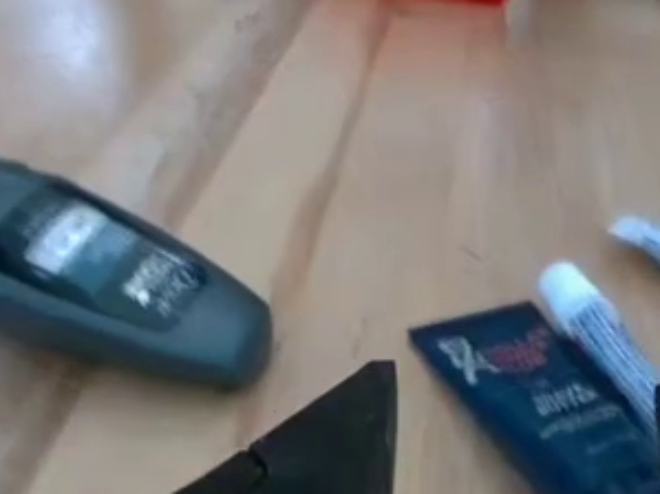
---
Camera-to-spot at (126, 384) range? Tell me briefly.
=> 0.209 metres, roughly.
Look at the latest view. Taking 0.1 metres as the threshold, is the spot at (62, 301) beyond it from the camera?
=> Yep
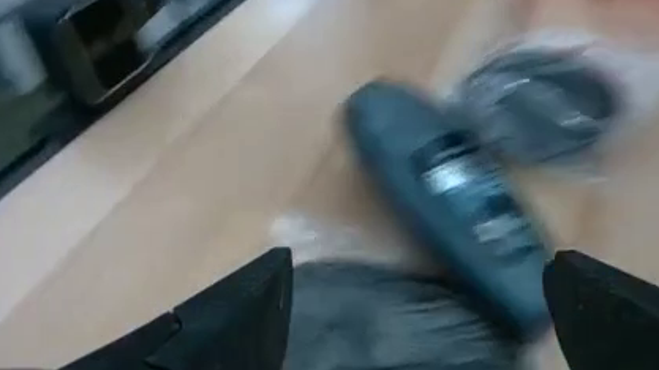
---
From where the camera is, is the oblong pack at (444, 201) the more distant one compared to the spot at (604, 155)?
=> Nope
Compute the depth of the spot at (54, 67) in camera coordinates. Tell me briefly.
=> The camera is 0.232 metres from the spot at (54, 67).
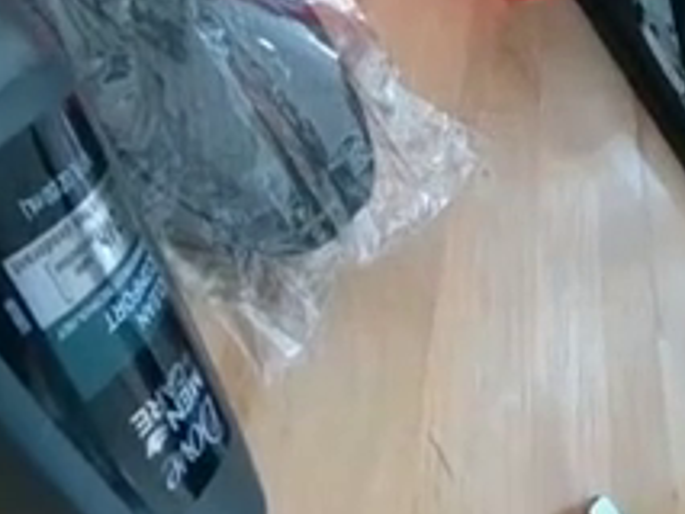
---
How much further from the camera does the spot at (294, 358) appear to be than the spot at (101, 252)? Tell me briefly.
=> About 0.080 metres.
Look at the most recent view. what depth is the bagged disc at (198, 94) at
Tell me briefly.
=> Roughly 0.202 metres from the viewpoint.
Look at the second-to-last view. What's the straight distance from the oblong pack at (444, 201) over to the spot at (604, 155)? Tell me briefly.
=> Around 0.117 metres, point to point.
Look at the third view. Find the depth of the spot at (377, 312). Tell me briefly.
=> That's 0.252 metres.
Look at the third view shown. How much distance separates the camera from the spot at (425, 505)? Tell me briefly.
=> 0.229 metres.
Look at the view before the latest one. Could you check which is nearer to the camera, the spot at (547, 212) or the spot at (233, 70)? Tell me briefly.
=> The spot at (547, 212).
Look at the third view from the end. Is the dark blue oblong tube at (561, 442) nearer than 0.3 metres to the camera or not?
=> Yep
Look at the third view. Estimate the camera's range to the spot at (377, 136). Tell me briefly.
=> 0.262 metres.
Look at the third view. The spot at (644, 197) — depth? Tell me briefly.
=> Estimated at 0.502 metres.
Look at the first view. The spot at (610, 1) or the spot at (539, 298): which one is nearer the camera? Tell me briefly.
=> It looks like the spot at (539, 298) is nearer.
